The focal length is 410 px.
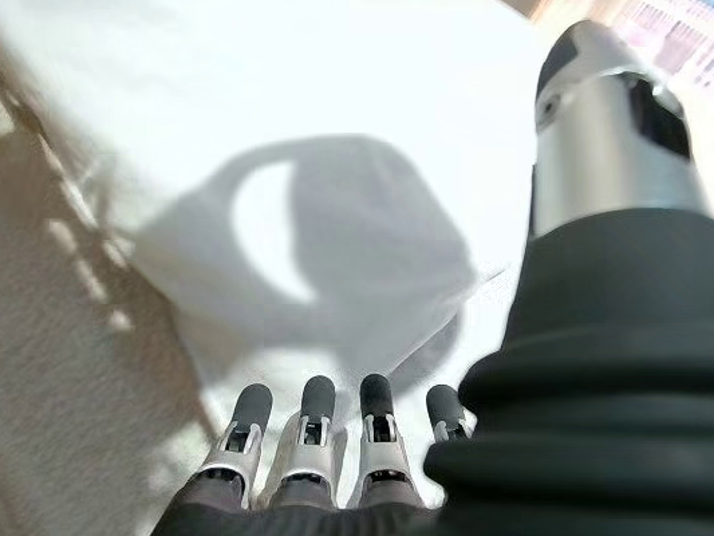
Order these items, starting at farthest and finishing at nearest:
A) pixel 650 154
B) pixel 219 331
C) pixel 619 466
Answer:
pixel 219 331 → pixel 650 154 → pixel 619 466

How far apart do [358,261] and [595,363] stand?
0.170 meters

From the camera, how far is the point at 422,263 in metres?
0.230

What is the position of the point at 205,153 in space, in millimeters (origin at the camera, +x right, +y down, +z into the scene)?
(-79, -60, 221)

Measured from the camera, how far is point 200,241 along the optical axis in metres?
0.201

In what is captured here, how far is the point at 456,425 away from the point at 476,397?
63 millimetres

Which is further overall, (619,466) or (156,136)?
(156,136)

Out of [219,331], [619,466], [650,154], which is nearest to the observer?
[619,466]

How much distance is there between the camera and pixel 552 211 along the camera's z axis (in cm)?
7.2

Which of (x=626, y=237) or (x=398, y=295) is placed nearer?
(x=626, y=237)

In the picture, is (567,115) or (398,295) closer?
(567,115)

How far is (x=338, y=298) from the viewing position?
7.93 inches

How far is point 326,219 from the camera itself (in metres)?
0.222

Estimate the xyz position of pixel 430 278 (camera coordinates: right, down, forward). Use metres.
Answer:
(0.041, 0.006, 0.227)

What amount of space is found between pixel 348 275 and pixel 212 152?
9.9 cm

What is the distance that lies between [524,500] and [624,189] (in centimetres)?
4.7

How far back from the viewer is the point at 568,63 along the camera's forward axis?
87 millimetres

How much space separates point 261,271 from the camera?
0.199 meters

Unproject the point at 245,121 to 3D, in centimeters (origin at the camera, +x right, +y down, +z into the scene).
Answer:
(-6.3, -8.4, 24.2)

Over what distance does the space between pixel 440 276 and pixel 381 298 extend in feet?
0.132

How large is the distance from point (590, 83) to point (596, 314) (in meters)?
0.049

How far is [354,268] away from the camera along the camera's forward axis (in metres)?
0.213

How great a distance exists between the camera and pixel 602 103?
76mm
